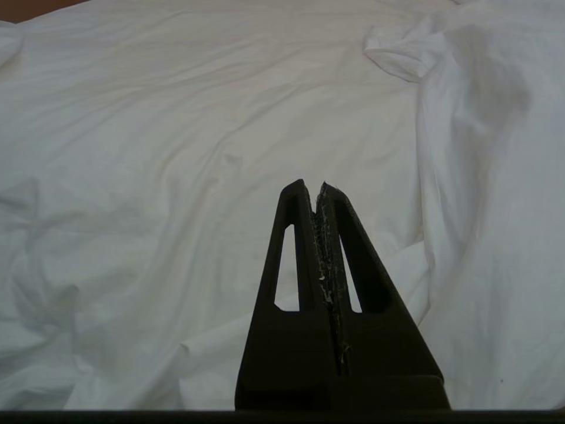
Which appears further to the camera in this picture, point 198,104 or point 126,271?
point 198,104

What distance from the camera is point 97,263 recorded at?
0.380 metres

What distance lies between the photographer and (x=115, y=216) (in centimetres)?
38.6

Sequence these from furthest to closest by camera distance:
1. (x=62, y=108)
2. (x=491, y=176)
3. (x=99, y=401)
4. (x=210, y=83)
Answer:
(x=210, y=83) → (x=62, y=108) → (x=99, y=401) → (x=491, y=176)

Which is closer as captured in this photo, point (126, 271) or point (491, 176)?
point (491, 176)

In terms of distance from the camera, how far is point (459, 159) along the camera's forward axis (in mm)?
369

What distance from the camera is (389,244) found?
36.3 cm

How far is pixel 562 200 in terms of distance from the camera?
0.977ft

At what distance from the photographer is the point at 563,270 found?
284 millimetres

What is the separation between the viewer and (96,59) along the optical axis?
655 mm

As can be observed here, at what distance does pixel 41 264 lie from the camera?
1.270 feet

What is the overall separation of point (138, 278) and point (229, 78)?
318mm

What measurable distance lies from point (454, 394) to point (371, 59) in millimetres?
509

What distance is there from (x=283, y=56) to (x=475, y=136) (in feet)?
1.289

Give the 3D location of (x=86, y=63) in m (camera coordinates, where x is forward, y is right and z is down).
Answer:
(0.642, -0.332, -0.252)

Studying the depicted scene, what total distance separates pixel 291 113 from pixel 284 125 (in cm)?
2.3

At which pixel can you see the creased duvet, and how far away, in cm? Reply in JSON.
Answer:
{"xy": [115, 177], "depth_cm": 39.6}

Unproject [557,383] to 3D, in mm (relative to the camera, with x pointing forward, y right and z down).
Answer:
(281, 209, 130)
